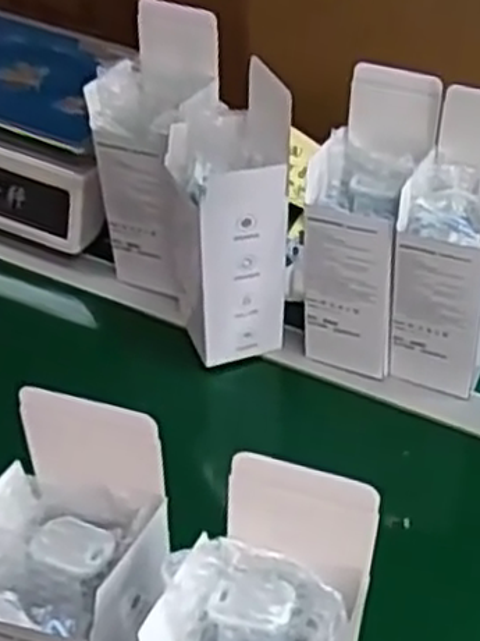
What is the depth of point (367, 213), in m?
0.700
